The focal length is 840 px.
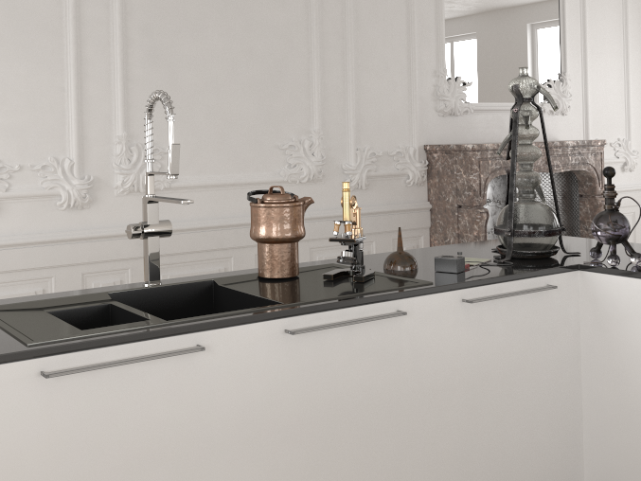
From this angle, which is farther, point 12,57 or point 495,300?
point 12,57

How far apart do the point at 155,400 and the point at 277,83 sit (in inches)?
150

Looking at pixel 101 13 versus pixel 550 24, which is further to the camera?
pixel 550 24

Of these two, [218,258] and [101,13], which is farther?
[218,258]

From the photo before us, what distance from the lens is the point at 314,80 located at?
5.63m

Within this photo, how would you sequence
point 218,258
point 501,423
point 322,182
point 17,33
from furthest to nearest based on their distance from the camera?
point 322,182 > point 218,258 > point 17,33 > point 501,423

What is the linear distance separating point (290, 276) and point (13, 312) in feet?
2.72

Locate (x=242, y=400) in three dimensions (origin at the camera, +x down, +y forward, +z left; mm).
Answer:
(381, 2074, 189)

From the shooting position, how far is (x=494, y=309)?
2560mm

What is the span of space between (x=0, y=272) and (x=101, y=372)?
2966mm

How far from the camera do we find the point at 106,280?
4.91m

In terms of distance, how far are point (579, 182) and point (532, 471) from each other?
14.9 feet

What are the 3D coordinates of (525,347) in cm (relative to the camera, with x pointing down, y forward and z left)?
(32, 265, -62)

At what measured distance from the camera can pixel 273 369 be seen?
2118mm

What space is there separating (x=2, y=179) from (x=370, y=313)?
296 centimetres

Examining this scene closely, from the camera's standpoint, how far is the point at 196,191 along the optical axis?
521cm

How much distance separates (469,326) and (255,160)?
10.3 feet

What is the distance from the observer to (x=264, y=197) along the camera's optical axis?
2593 mm

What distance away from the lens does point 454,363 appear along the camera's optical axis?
248 cm

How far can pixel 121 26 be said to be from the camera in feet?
15.7

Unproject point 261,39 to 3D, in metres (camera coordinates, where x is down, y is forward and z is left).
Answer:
(-1.32, 5.38, 0.38)

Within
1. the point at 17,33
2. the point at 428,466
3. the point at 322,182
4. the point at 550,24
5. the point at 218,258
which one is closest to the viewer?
the point at 428,466

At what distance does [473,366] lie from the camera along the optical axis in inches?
99.5
